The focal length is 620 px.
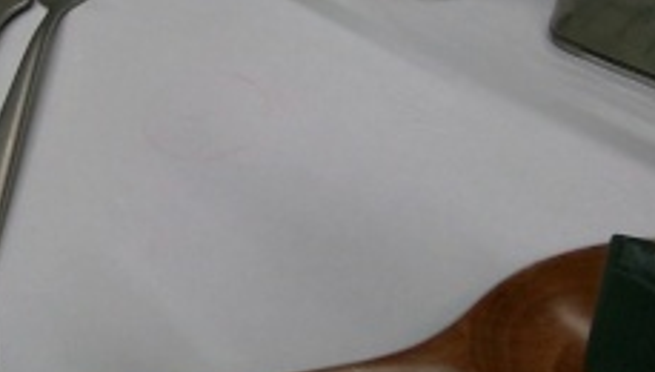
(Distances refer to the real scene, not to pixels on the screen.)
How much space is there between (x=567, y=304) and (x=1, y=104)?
175 mm

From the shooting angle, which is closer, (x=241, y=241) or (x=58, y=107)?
(x=241, y=241)

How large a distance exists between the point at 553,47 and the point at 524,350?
0.352ft

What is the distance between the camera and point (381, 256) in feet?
0.510

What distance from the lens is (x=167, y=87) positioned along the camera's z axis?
19.7cm

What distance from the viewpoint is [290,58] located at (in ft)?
0.672

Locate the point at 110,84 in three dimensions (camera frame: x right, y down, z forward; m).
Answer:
(-0.072, -0.034, 0.199)

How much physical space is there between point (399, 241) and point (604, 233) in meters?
0.048

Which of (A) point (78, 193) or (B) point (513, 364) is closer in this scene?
(B) point (513, 364)

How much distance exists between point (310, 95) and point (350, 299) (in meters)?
0.072

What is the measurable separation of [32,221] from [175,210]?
0.041 metres

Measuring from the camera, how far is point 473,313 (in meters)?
0.137

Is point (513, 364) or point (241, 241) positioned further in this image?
point (241, 241)

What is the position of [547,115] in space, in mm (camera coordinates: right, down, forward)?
(60, -19, 186)

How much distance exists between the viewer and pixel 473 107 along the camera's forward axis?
18.9cm

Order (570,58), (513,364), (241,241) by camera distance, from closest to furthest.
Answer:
1. (513,364)
2. (241,241)
3. (570,58)

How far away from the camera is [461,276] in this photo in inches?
5.99

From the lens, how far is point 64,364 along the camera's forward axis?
0.135 metres

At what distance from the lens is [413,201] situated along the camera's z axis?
16.7 centimetres

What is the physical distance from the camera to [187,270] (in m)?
0.152

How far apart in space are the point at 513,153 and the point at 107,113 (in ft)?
0.395

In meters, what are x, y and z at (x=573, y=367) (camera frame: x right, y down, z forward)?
(0.049, 0.037, 0.135)

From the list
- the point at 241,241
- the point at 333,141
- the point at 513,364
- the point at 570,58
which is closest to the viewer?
the point at 513,364
